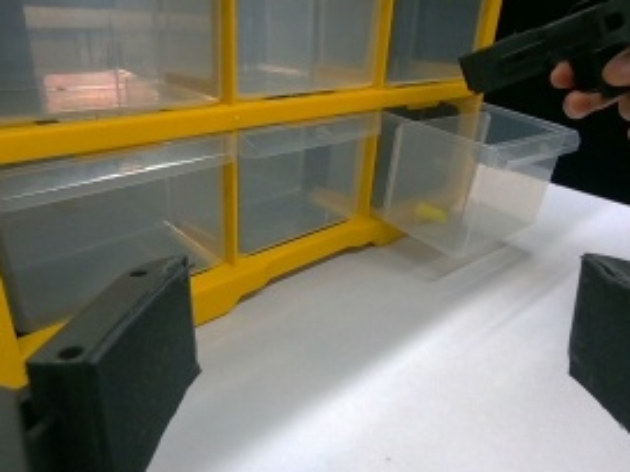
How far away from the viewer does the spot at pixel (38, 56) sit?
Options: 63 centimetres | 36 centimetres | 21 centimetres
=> 21 centimetres
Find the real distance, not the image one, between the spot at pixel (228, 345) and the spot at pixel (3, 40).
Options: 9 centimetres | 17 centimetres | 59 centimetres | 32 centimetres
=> 17 centimetres
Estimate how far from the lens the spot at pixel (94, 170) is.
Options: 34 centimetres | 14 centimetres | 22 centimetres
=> 22 centimetres
